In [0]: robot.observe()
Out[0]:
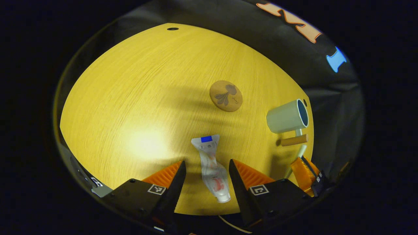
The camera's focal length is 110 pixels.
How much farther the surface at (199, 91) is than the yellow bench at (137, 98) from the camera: 5.0 cm.
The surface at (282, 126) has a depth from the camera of 23.3 cm.
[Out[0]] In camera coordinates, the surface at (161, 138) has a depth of 17.2 cm.
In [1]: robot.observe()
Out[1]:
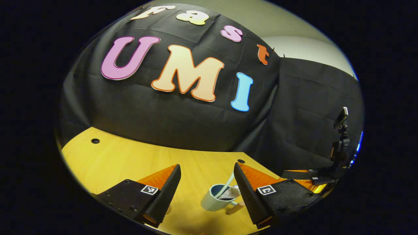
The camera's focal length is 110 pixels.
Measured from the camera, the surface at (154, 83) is 42.0 cm away.
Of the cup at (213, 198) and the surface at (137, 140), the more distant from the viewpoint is the surface at (137, 140).
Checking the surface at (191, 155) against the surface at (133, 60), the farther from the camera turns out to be the surface at (191, 155).
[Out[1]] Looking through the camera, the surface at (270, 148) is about 70.0 cm away.
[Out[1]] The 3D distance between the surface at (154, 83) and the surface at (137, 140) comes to 35.1 cm.
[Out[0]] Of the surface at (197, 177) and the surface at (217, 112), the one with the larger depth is the surface at (217, 112).
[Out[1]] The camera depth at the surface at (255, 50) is 59.2 cm.
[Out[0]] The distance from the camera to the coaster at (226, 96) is 24.0 cm.
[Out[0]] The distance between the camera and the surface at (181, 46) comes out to 24.2 cm.
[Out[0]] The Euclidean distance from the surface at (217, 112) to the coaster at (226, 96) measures 5.5 cm.
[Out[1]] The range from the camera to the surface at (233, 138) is 70.0 cm.
